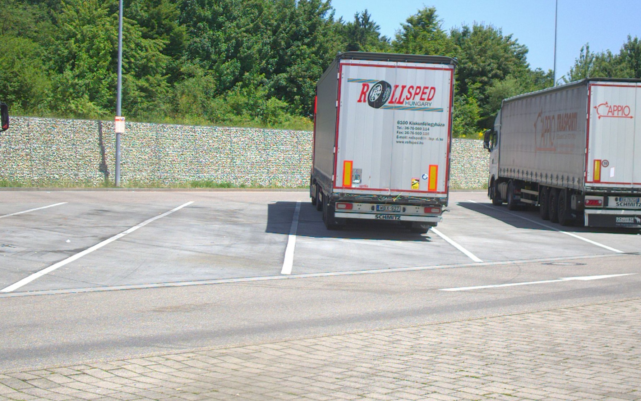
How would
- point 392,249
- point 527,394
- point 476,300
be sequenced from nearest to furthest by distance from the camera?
point 527,394, point 476,300, point 392,249

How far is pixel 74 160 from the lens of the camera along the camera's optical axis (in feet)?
154

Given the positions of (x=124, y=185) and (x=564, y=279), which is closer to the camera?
(x=564, y=279)

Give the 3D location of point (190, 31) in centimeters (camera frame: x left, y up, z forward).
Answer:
(584, 755, 5534)

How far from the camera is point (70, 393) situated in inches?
303

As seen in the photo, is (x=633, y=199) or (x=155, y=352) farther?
(x=633, y=199)

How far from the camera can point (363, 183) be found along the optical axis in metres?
26.6

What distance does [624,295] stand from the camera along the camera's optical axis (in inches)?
621

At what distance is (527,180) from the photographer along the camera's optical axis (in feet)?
141

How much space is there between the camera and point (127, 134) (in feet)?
161

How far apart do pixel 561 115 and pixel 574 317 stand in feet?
82.5

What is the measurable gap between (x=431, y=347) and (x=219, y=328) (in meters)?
2.56

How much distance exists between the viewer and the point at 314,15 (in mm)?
60749

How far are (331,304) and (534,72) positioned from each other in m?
60.8

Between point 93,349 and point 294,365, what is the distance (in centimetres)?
215

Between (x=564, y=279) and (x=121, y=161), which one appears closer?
(x=564, y=279)

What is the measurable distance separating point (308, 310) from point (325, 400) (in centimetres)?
590

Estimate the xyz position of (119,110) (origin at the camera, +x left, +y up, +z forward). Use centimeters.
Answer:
(829, 366, 5063)

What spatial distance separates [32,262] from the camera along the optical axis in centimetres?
1914

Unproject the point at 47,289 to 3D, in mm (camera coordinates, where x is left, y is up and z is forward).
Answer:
(3548, -1152, 15984)

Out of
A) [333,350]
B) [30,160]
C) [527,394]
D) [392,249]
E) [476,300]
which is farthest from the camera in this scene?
[30,160]

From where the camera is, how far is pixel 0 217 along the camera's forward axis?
1129 inches

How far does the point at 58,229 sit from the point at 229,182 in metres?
25.8
